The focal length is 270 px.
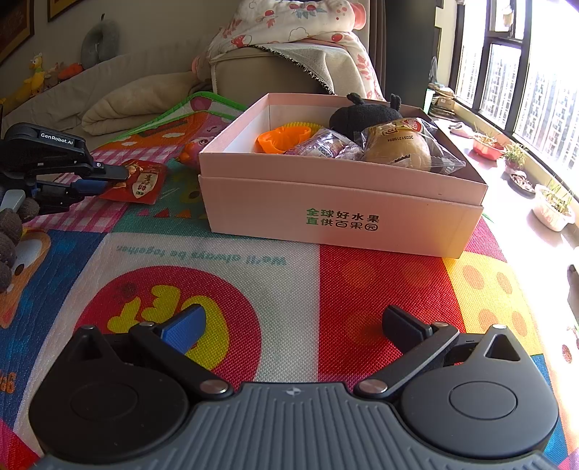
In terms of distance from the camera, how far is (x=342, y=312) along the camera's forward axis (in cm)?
15.6

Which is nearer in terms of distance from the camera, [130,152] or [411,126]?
[411,126]

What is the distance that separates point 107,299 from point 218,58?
0.44 m

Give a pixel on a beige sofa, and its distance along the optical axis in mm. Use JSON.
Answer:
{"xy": [267, 72], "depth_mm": 387}

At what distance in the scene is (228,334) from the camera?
145 millimetres

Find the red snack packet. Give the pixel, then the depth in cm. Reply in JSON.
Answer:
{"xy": [139, 180], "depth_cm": 23.8}

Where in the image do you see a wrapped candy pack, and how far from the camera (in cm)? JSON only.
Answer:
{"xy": [325, 144], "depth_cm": 22.1}

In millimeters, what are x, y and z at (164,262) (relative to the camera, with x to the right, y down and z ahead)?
(-96, 14, 186)

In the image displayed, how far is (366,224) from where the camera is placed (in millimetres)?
178

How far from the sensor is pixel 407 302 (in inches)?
6.30

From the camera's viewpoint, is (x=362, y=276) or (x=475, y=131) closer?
(x=362, y=276)

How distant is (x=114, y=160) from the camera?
331mm

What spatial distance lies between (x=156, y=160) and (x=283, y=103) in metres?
0.18

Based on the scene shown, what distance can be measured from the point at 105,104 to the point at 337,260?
0.85 metres

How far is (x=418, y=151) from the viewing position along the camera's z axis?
0.17 meters

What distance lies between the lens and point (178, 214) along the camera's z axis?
22.8 cm

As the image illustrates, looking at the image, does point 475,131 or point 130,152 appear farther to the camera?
point 475,131

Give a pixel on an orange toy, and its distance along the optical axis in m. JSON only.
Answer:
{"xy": [282, 139], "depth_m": 0.299}

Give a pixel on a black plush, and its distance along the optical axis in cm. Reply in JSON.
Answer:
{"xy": [366, 112], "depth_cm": 25.2}

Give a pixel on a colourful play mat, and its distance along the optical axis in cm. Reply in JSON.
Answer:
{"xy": [289, 289], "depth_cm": 16.9}

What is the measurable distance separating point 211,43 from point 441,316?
63.3 centimetres

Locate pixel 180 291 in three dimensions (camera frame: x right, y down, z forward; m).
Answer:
(-0.075, 0.032, 0.167)

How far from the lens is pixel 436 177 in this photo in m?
0.15
